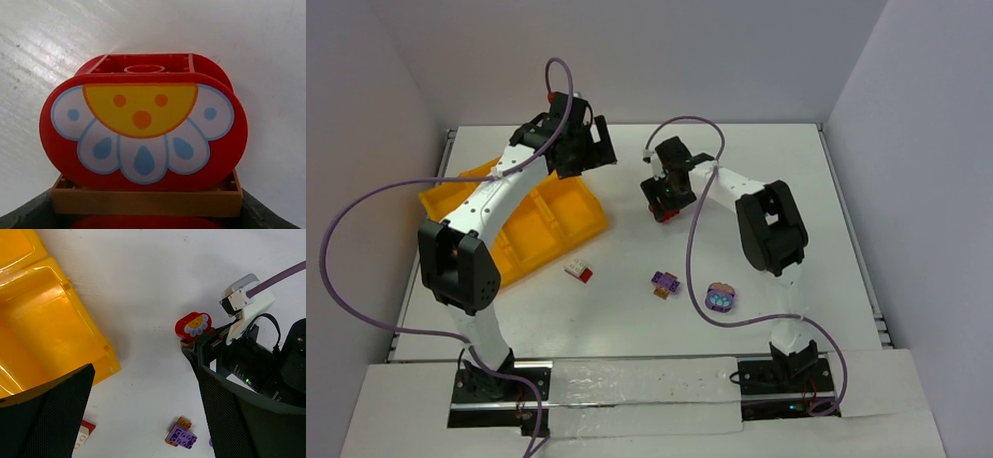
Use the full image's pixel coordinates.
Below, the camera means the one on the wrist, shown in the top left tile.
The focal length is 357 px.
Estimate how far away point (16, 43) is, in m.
0.128
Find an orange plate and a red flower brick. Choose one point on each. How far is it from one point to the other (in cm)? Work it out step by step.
Orange plate: at (146, 202), depth: about 11.3 cm
Red flower brick: at (140, 126), depth: about 10.1 cm
Difference in the image plane: about 2.3 cm
Depth difference = 11.3 - 10.1 = 1.2 cm
Distance = sqrt(difference in the image plane^2 + depth difference^2) = sqrt(2.3^2 + 1.2^2) = 2.6 cm
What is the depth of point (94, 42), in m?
0.126
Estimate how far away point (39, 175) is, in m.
0.151
